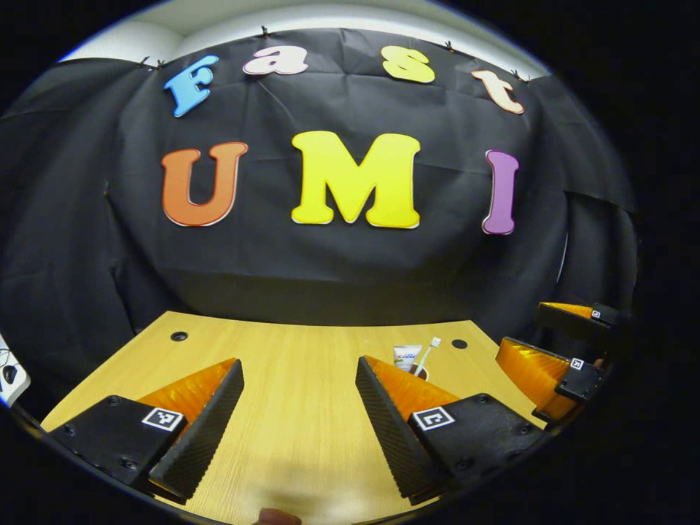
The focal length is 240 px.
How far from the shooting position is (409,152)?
315 mm

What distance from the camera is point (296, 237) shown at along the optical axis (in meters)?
0.331

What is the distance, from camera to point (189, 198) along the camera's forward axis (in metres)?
0.281

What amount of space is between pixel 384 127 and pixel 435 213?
0.552 ft

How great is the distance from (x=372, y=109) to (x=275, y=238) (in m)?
0.272

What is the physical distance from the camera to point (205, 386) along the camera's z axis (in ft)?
0.280

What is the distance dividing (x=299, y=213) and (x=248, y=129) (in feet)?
0.543

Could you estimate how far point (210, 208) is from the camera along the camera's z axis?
292 millimetres

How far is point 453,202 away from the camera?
1.153ft

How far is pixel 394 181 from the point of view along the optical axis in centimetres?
32.6

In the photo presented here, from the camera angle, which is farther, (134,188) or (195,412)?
(134,188)

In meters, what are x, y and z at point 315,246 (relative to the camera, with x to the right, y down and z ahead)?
(-0.051, -0.028, 0.343)

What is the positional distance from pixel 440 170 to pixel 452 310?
33.7 cm

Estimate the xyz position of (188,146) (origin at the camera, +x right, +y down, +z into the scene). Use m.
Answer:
(-0.235, -0.211, 0.252)

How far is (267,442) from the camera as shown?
7.83 inches

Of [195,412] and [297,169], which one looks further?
[297,169]

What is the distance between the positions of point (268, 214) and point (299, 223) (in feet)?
0.153

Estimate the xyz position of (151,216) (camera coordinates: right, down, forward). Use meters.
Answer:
(-0.320, -0.091, 0.274)

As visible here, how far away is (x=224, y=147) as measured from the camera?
0.264 meters

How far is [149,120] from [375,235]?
1.496 ft
